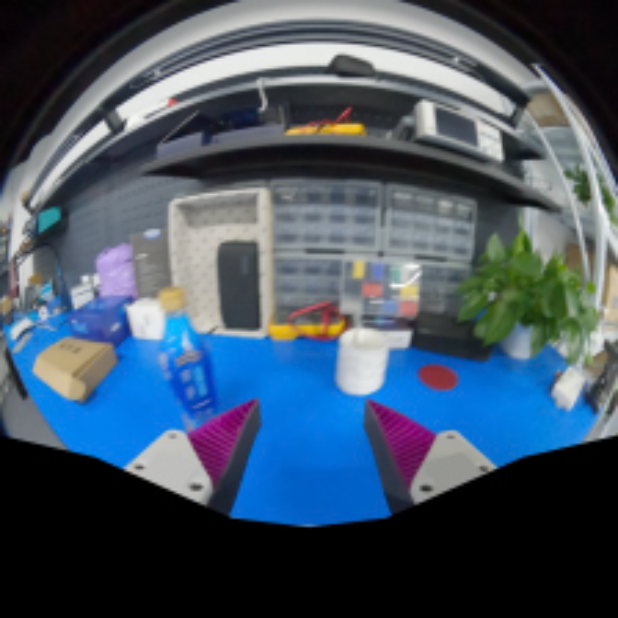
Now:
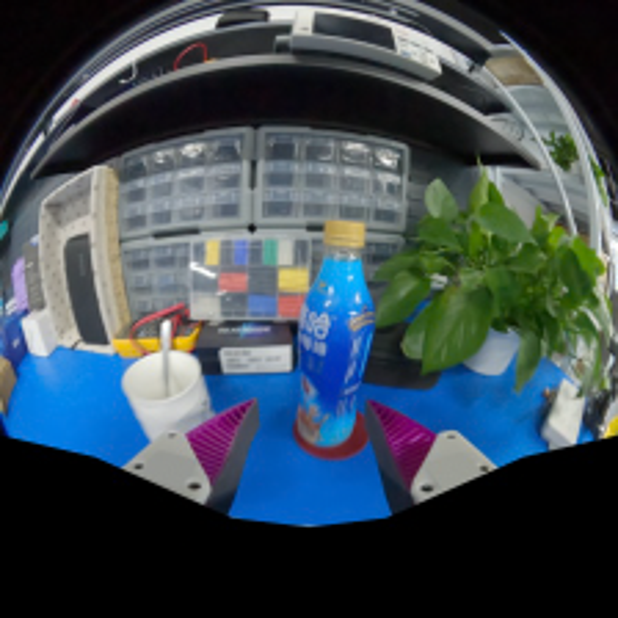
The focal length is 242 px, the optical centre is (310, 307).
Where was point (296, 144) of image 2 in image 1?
[411, 199]
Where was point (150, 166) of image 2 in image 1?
[301, 197]
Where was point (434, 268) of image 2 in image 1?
[490, 288]
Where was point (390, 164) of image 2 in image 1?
[465, 215]
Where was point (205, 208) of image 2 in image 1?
[349, 237]
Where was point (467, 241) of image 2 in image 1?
[508, 273]
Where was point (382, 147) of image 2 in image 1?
[461, 203]
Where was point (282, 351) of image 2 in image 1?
[405, 335]
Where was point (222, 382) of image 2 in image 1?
hidden
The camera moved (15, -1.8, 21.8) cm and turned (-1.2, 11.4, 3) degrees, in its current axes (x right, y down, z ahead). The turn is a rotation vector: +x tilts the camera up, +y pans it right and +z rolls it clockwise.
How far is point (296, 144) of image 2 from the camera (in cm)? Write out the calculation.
In image 1: (411, 199)
Lens distortion: too large to triangulate
Depth ~ 33.3 cm
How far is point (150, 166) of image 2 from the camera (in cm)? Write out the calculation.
In image 1: (301, 197)
Lens distortion: too large to triangulate
Depth ~ 30.3 cm
